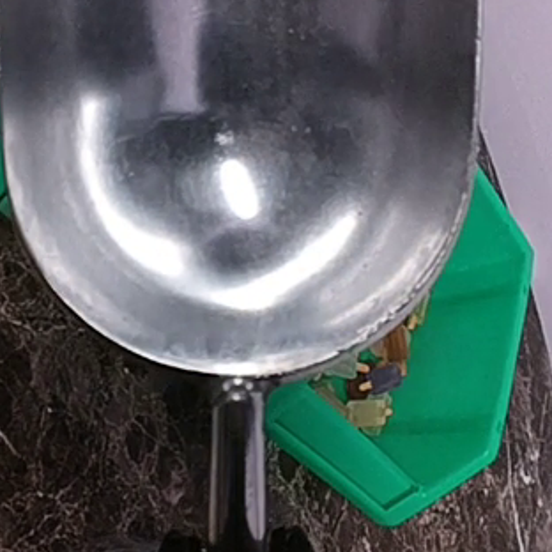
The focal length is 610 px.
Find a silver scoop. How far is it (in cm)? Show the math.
Pixel: (237, 6)
Edges: (25, 244), (452, 244)
Size in the image = 452 - 25 = 427 px
True size: about 5.5 cm
Depth = focal length * true size / size in the image = 610 * 5.5 / 427 = 7.9 cm
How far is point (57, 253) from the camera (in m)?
0.079
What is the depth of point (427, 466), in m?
0.282
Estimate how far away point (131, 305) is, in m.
0.082
